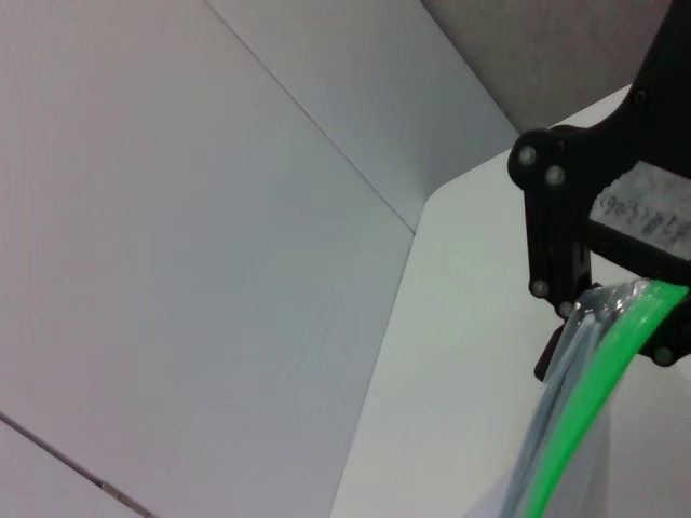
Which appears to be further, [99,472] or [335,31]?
[335,31]

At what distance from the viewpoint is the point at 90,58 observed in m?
0.47

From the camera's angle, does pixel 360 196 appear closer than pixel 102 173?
No

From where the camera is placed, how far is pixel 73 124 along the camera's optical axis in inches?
17.47

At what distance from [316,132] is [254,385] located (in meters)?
0.27

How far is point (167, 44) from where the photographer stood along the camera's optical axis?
21.03 inches

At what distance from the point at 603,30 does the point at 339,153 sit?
452 millimetres

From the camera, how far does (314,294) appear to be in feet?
1.81

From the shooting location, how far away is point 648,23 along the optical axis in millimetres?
841

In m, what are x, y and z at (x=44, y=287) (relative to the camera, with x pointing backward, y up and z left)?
(-0.390, -0.015, 0.172)

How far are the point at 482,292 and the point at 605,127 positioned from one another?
373 millimetres

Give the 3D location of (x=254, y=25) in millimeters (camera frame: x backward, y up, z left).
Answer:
(-629, 225, 80)

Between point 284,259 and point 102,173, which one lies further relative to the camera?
point 284,259

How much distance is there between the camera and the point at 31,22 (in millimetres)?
449

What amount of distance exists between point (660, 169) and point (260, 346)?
14.47 inches

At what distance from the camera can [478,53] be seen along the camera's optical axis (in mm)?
962

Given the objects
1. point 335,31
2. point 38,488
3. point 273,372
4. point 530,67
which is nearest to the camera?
point 38,488

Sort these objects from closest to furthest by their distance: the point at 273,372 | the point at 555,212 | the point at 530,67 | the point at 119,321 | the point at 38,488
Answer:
the point at 555,212 → the point at 38,488 → the point at 119,321 → the point at 273,372 → the point at 530,67

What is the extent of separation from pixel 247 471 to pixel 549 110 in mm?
757

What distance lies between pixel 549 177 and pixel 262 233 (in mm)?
377

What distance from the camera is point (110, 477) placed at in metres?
0.38

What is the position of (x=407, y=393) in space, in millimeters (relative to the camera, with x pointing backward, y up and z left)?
(-511, -102, -54)

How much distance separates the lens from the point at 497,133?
97.0cm
